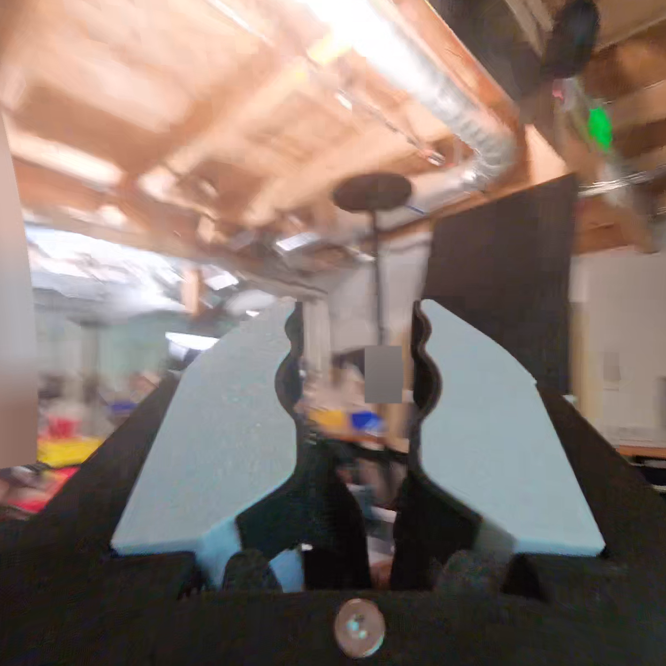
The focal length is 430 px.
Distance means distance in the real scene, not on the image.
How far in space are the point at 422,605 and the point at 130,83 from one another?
14.487ft

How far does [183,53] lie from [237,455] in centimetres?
394.7

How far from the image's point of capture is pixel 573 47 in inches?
94.85

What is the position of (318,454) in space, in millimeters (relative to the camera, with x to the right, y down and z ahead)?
(-5, 47, 167)

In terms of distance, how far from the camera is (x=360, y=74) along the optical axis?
3410mm

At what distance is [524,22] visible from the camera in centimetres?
243.4

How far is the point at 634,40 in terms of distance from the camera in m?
3.02

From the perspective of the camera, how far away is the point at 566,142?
10.513 ft

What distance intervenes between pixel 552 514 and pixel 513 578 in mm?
11

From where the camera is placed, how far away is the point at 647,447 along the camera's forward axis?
1.42 meters

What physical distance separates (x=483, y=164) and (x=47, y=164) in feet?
14.88

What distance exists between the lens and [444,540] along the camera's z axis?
0.232ft

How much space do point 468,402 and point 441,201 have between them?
162.04 inches

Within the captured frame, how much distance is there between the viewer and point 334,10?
1.93 meters

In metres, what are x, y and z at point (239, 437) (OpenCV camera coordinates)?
(-0.017, 0.019, 0.081)

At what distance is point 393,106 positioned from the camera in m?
3.80

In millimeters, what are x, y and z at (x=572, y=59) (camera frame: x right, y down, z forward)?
(1429, -1621, 2457)

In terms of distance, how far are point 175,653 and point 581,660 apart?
0.147 feet
